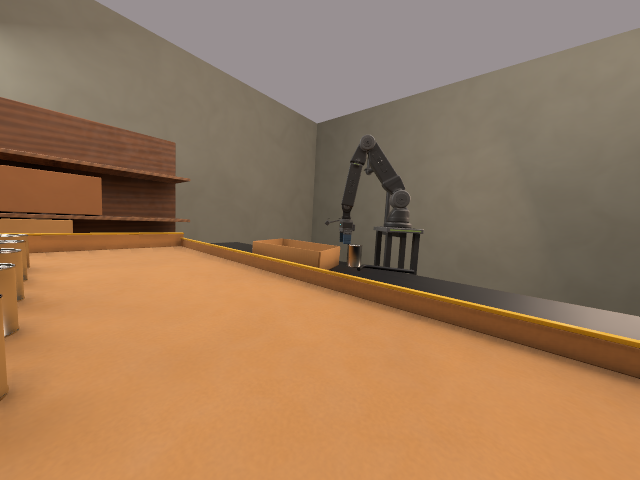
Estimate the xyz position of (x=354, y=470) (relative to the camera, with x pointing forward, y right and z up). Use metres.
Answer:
(0.187, 0.028, -0.187)

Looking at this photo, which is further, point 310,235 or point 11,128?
point 310,235

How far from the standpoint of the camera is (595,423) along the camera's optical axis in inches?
9.69

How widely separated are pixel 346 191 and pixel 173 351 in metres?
0.985

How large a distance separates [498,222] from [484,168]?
626 millimetres

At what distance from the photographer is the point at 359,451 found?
0.664ft

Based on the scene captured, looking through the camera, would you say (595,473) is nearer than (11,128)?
Yes

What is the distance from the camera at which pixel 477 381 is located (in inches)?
11.96

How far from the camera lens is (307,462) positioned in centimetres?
19.1

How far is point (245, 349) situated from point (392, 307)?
14.03 inches

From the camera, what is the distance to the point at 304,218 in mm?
4098

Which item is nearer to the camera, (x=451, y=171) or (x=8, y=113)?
(x=8, y=113)

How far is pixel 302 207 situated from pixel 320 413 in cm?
387.9

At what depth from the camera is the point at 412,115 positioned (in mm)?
3069

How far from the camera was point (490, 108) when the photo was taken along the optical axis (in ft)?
8.332

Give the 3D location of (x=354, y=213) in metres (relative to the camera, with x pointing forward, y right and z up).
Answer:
(3.684, 0.552, 0.424)

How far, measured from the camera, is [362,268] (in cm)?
103.9

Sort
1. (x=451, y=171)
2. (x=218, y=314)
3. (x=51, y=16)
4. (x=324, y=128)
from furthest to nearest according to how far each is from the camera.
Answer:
(x=324, y=128) → (x=451, y=171) → (x=51, y=16) → (x=218, y=314)

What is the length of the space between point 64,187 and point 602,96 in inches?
168.38

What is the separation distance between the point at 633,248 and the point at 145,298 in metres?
3.379

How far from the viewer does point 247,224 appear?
3.225 meters

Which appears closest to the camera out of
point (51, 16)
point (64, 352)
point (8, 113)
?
point (64, 352)

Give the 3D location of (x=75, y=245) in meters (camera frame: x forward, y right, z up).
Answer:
(1.057, -1.123, -0.025)
